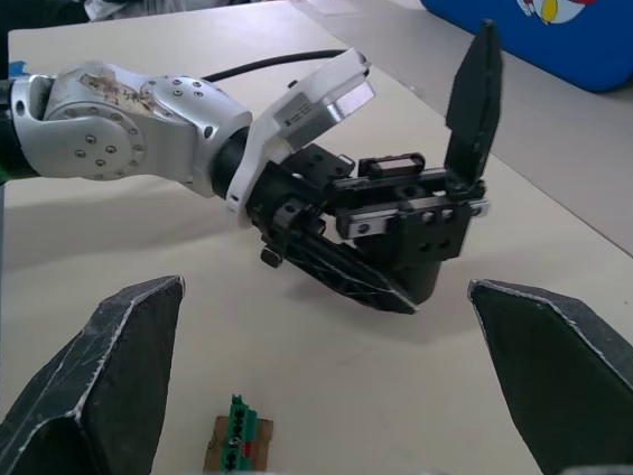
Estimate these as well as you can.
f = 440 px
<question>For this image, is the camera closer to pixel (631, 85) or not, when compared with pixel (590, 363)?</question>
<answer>no</answer>
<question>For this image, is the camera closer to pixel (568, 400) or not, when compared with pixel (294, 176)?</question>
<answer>yes</answer>
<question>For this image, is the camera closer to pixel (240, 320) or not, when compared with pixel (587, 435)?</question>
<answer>no</answer>
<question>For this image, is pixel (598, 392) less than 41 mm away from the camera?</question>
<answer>no</answer>
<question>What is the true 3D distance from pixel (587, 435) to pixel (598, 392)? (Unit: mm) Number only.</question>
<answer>8</answer>
